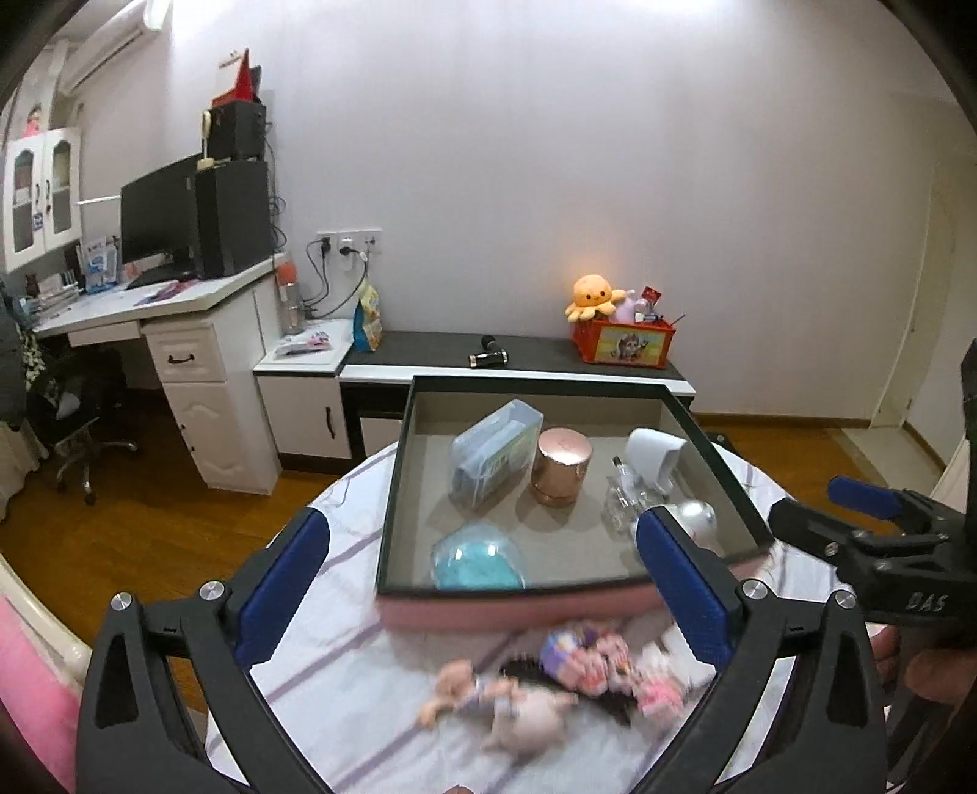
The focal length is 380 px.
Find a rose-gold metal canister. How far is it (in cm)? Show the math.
Location: (565, 451)
Edge pixels: (552, 506), (569, 429)
Size in pixels = sqrt((569 - 552)^2 + (506 - 429)^2) = 79 px
True size: about 6.6 cm
Depth = focal length * true size / size in pixels = 380 * 6.6 / 79 = 31.7 cm
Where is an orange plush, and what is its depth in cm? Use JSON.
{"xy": [595, 296], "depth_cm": 117.1}
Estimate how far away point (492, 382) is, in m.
0.382
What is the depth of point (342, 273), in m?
1.258
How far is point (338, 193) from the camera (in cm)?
111.6
